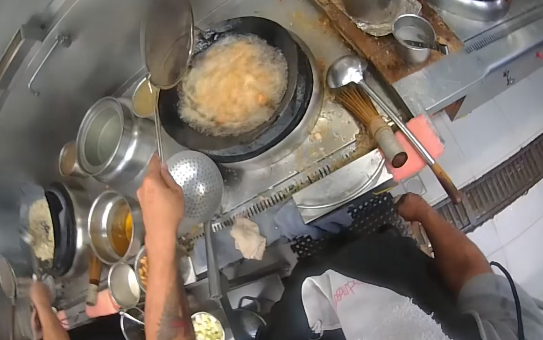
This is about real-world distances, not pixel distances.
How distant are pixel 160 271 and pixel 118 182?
0.81 m

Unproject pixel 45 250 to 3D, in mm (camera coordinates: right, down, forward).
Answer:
(-1144, 385, 1082)

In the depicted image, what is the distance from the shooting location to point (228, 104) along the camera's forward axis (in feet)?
2.60

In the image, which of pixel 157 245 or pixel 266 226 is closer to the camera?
pixel 157 245

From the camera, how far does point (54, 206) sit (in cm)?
102.7

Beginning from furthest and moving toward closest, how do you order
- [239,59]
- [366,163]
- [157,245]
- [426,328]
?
[239,59]
[366,163]
[157,245]
[426,328]

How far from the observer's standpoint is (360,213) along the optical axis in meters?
1.45

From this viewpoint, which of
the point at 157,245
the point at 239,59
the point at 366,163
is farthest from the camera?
the point at 239,59

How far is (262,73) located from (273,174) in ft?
1.01

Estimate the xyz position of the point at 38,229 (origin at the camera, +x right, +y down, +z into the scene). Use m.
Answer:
(-1.216, 0.282, 1.112)

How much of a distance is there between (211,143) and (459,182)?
4.284 feet

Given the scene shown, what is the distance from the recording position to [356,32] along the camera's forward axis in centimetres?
81.0

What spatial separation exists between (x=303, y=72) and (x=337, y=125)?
18.1cm

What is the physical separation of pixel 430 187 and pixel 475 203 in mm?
295

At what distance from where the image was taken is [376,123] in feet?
2.30

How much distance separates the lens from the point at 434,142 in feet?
2.15

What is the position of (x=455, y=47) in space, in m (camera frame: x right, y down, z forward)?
(0.590, -0.398, 0.704)

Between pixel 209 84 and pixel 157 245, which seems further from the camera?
pixel 209 84

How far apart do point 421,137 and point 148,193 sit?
64.6 cm

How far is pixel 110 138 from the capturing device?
101.7cm

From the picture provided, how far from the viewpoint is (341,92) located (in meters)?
0.83

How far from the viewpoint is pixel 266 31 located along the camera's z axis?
786 mm

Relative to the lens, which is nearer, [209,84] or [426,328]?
[426,328]
